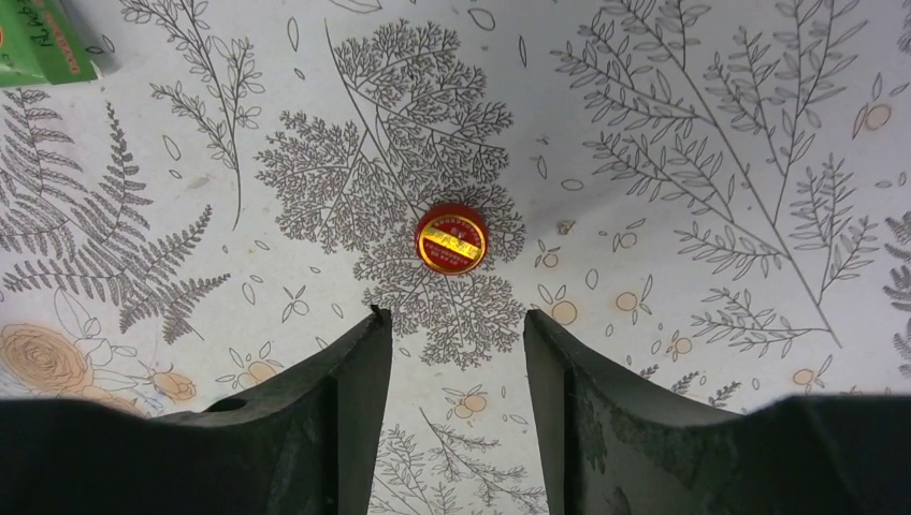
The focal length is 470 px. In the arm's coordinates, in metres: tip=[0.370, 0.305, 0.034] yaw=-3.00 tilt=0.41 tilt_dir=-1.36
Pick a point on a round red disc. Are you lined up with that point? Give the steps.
Round red disc: pixel (450, 235)
Going straight down, the gripper lands at: (460, 274)
Gap right in the picture ≈ -0.002 m
Gap up in the picture ≈ 0.020 m
Picture right, in the arm's axes = (cos(yaw), sin(yaw)) = (cos(-3.00), sin(-3.00)) = (-0.990, -0.141)
Picture up, in the arm's axes = (-sin(yaw), cos(yaw)) = (0.141, -0.990)
Move = gap right × picture right + gap up × picture up = -0.002 × (-0.990, -0.141) + 0.020 × (0.141, -0.990) = (0.005, -0.020) m
Target = tip + move = (0.370, 0.305) + (0.005, -0.020) = (0.375, 0.285) m
Distance to move = √(0.005² + (-0.020)²) = 0.021 m
Lined up (within 0.02 m)? 0.021 ≥ 0.02, so no
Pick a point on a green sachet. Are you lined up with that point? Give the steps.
Green sachet: pixel (42, 53)
Going straight down, the gripper lands at: (460, 274)
Gap right in the picture ≈ -0.116 m
Gap up in the picture ≈ 0.079 m
Picture right, in the arm's axes = (cos(yaw), sin(yaw)) = (cos(-3.00), sin(-3.00)) = (-0.990, -0.141)
Picture up, in the arm's axes = (-sin(yaw), cos(yaw)) = (0.141, -0.990)
Move = gap right × picture right + gap up × picture up = -0.116 × (-0.990, -0.141) + 0.079 × (0.141, -0.990) = (0.126, -0.062) m
Target = tip + move = (0.370, 0.305) + (0.126, -0.062) = (0.496, 0.243) m
Distance to move = √(0.126² + (-0.062)²) = 0.140 m
Lined up (within 0.02 m)? 0.140 ≥ 0.02, so no
